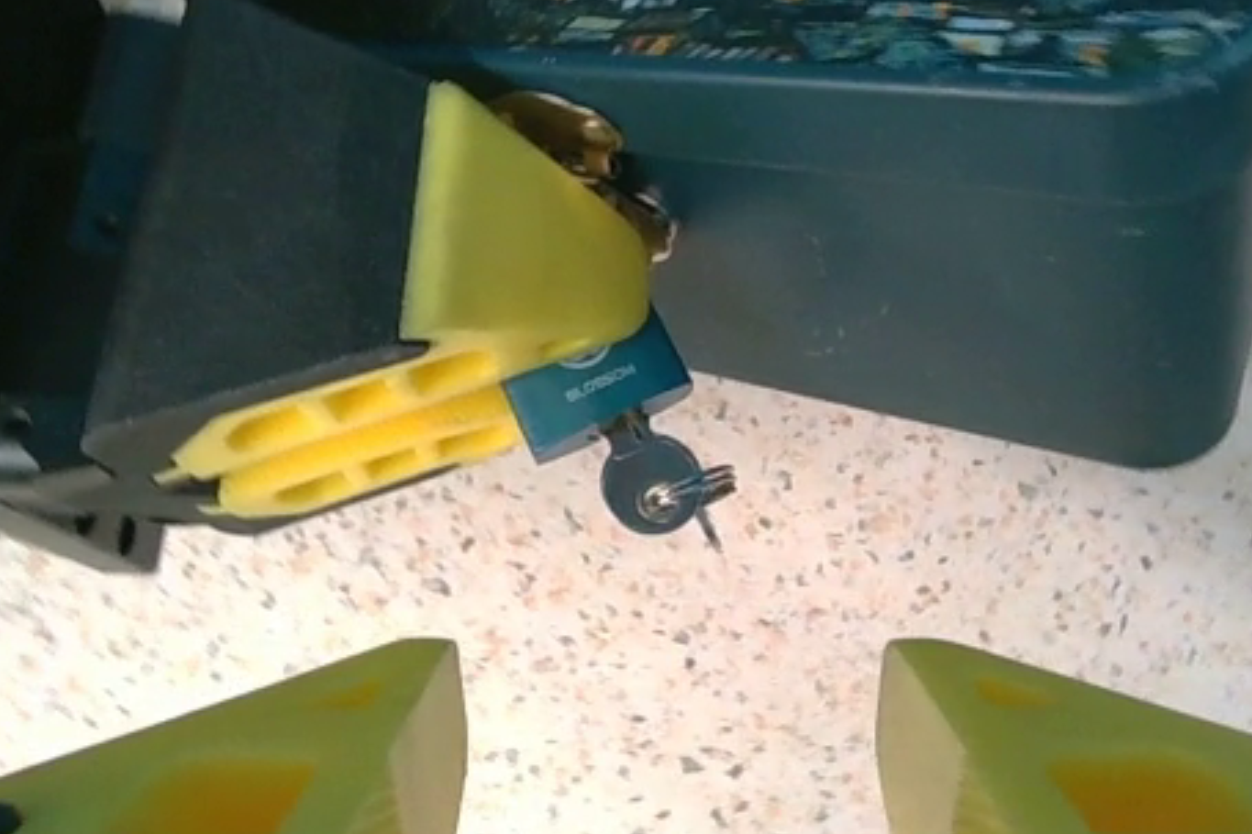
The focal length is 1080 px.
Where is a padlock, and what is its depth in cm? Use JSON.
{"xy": [601, 394], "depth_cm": 14.7}
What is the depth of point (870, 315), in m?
0.161
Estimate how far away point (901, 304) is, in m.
0.155
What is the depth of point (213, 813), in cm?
7.4
